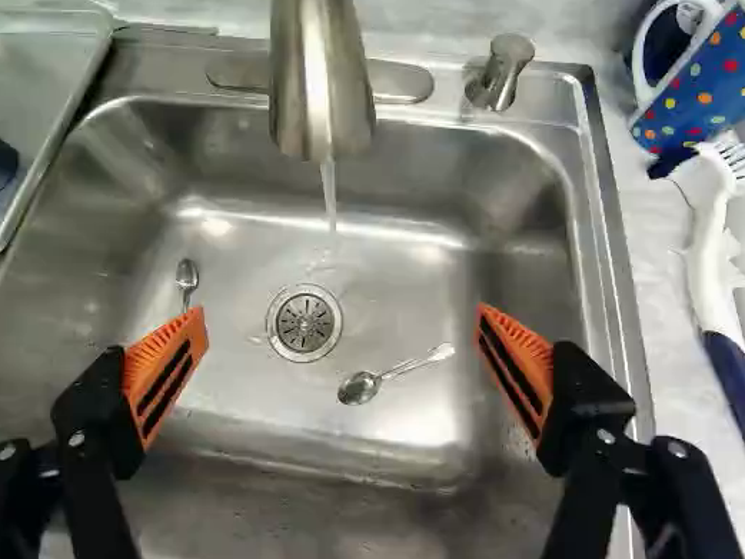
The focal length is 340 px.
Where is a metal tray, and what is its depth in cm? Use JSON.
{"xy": [26, 37], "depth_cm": 43.5}
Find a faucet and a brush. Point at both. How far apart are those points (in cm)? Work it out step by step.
Faucet: at (321, 50), depth ≈ 14.6 cm
Brush: at (718, 293), depth ≈ 27.8 cm
Difference across the image ≈ 35.3 cm
Depth difference = 27.8 - 14.6 = 13.2 cm
Straight-line distance = √(difference across the image² + depth difference²) = √(35.3² + 13.2²) = 37.7 cm
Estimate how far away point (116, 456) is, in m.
0.113
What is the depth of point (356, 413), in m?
0.454
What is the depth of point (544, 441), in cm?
11.9
